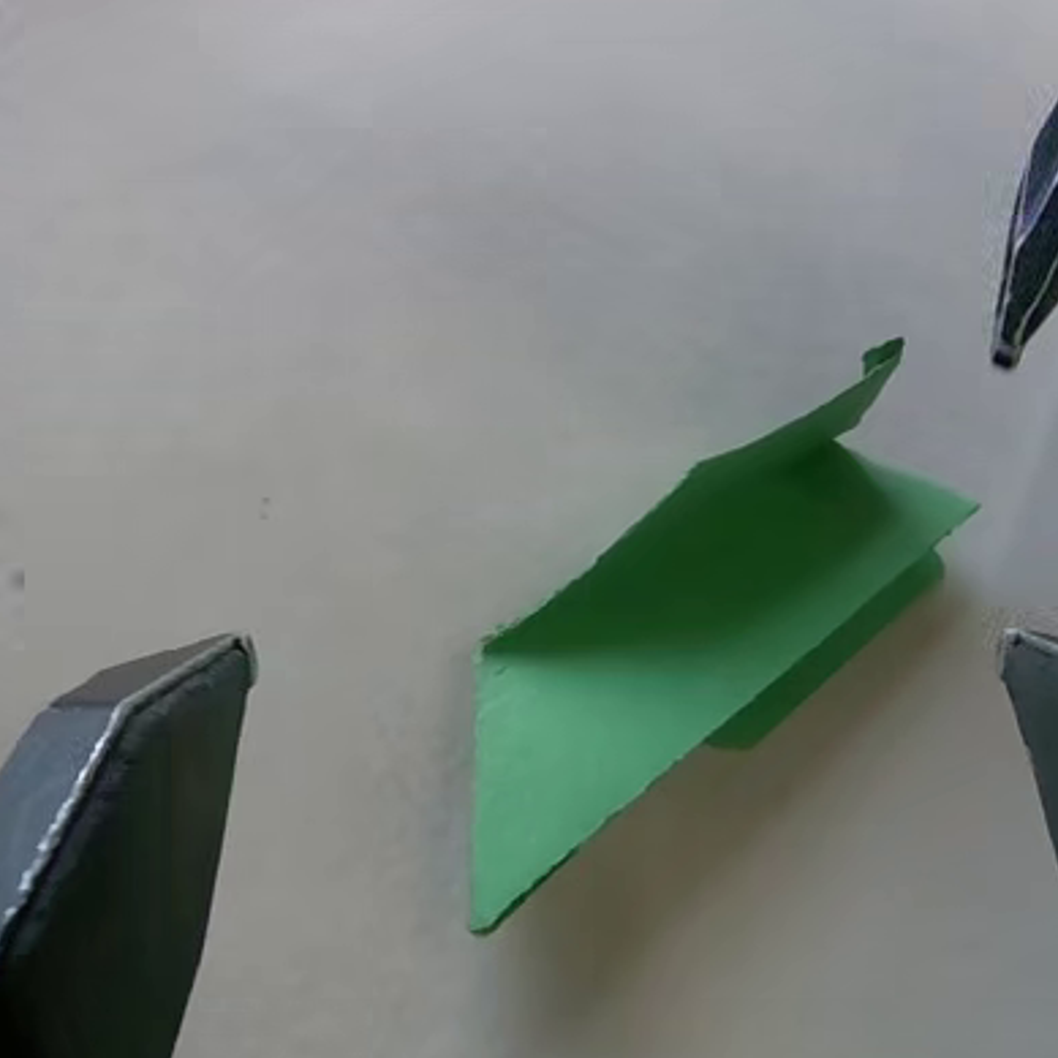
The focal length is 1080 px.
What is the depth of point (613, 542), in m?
0.21
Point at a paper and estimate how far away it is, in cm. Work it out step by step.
Position in the image: (792, 545)
Edge pixels: (611, 546), (766, 732)
Apparent size = sqrt((766 - 611)^2 + (732 - 546)^2) = 242 px
True size ≈ 4.7 cm
Distance from the camera = focal length * true size / apparent size = 1080 * 4.7 / 242 = 21.0 cm
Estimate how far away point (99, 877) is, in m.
0.07
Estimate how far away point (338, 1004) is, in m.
0.15
